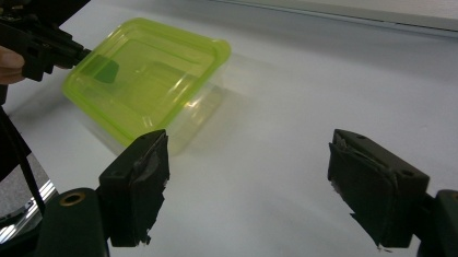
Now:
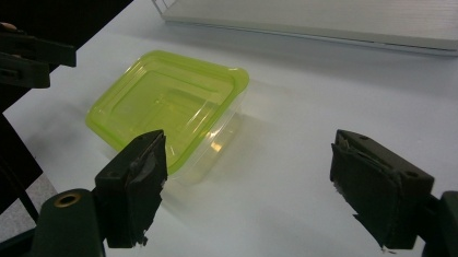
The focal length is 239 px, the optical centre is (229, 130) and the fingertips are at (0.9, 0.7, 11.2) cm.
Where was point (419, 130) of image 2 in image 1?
[420, 117]
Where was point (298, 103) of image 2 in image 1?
[284, 80]
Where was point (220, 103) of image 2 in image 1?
[199, 75]
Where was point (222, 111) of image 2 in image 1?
[201, 83]
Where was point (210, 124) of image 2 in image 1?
[189, 96]
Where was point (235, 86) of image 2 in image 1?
[216, 59]
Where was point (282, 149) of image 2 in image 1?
[265, 126]
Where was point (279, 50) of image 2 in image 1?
[267, 24]
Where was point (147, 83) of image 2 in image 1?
[127, 52]
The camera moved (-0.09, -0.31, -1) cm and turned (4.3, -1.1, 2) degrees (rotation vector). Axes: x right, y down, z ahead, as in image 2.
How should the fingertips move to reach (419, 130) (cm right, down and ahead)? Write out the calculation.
In image 1: (420, 117)
Lens distortion: small
Corrected for the turn = (420, 117) rotated by (-4.3, 1.1, -2) degrees = (427, 128)
Disparity in x = 427 − 419 = 8 px, too small to triangulate
Depth ≈ 17.2 cm
Right of the camera ≈ 13.9 cm
Down from the camera ≈ 0.0 cm
From the fingertips = (right, down, depth) − fingertips = (13.9, 0.0, 17.2) − (0.9, 0.7, 11.2) = (13.0, -0.7, 6.0) cm
Would closing now pinch that exact spot? no
